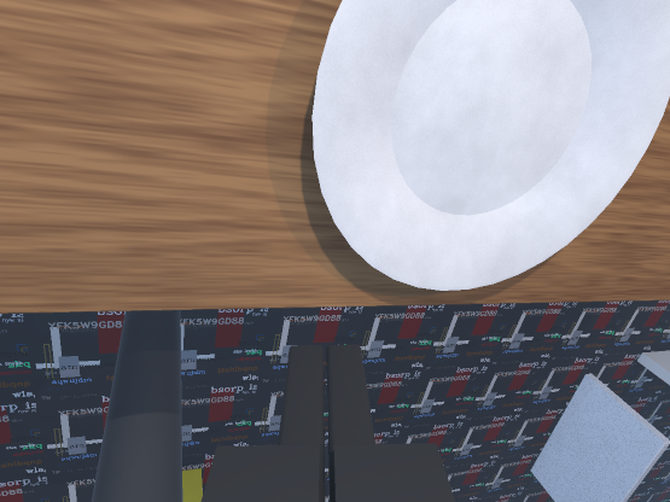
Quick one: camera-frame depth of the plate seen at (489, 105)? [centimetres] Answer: roughly 24.6 centimetres
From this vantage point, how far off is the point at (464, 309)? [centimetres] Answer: roughly 130.5 centimetres
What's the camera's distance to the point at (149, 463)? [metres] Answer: roughly 0.439 metres
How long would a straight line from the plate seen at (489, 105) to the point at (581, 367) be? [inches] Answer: roughly 68.4 inches
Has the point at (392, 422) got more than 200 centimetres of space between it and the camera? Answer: no
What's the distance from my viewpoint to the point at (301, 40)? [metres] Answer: roughly 0.201 metres
